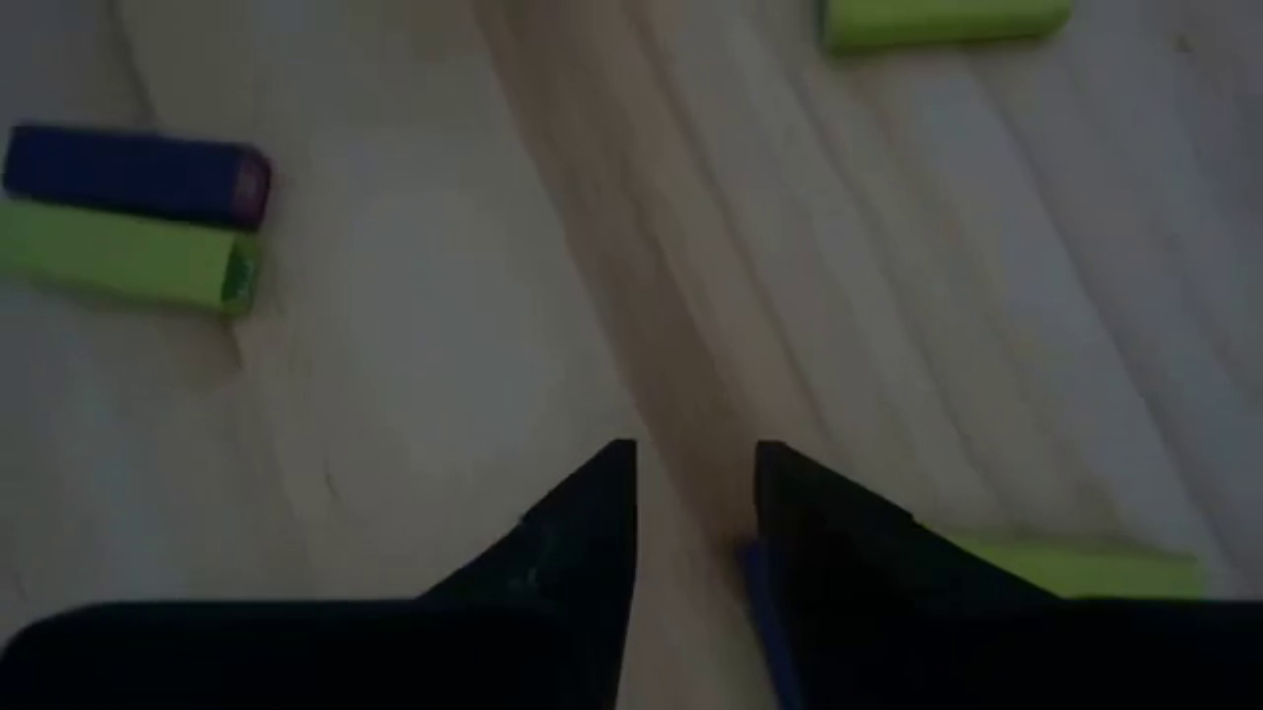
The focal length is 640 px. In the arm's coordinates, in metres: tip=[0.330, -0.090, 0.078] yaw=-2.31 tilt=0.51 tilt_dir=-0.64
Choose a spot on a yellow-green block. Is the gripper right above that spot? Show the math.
Yellow-green block: at (133, 257)
Spot straight below the gripper: (688, 463)
Gap right in the picture ≈ -0.168 m
Gap up in the picture ≈ 0.062 m
Picture right, in the arm's axes = (cos(yaw), sin(yaw)) = (cos(-2.31), sin(-2.31)) = (-0.674, -0.739)
Picture up, in the arm's axes = (-sin(yaw), cos(yaw)) = (0.739, -0.674)
Move = gap right × picture right + gap up × picture up = -0.168 × (-0.674, -0.739) + 0.062 × (0.739, -0.674) = (0.159, 0.082) m
Goal = tip + move = (0.330, -0.090) + (0.159, 0.082) = (0.489, -0.008) m
Length of the move = √(0.159² + 0.082²) = 0.179 m
Lined up (within 0.02 m)? 0.179 ≥ 0.02, so no
